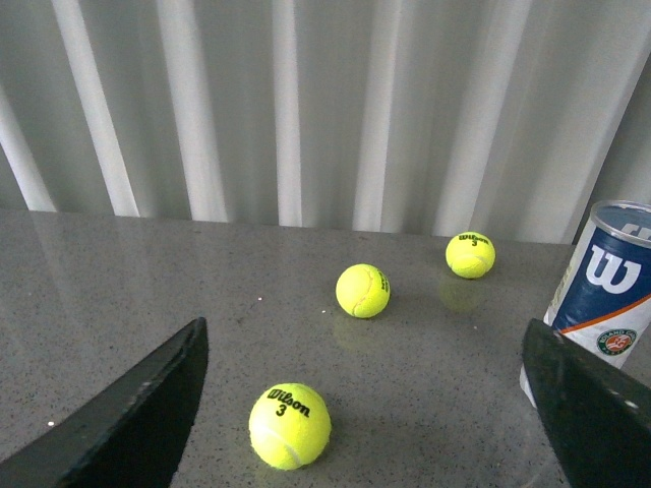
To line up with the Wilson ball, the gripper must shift left.
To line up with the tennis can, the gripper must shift right.
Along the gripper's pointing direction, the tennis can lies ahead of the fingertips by 0.176 metres.
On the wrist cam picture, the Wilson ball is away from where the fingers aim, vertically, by 0.204 metres down.
